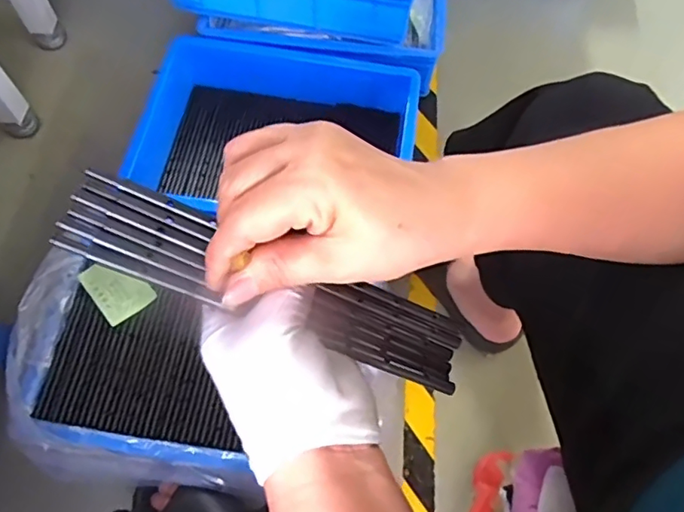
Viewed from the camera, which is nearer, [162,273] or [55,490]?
[162,273]

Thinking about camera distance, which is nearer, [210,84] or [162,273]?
[162,273]

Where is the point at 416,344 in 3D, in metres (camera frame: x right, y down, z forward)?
(0.044, 0.052, 0.322)

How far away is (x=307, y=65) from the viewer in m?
0.92

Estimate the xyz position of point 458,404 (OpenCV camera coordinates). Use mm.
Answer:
(162, 207, 764)

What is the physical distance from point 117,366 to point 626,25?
1.22 m

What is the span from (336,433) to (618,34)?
4.246ft

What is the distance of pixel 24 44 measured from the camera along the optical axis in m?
1.00

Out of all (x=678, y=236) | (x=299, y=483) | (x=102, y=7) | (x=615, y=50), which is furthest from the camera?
(x=615, y=50)

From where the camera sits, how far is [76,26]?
1040 millimetres

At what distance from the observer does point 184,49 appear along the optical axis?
91.7 centimetres

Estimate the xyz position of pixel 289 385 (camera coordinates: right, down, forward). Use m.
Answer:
(-0.023, 0.057, 0.242)

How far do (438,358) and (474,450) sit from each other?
1.582ft

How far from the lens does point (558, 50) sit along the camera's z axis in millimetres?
1243

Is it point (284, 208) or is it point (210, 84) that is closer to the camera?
point (284, 208)

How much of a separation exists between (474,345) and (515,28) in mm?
784

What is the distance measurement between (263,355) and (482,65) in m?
1.20

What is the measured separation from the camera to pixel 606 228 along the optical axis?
0.31 m

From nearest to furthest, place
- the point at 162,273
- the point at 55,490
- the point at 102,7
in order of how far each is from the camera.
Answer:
the point at 162,273 → the point at 55,490 → the point at 102,7

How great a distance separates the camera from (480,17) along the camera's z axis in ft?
3.93

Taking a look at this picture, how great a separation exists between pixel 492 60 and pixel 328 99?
0.51 metres

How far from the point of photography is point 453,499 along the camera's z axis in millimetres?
716

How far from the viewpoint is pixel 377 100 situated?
0.93 metres
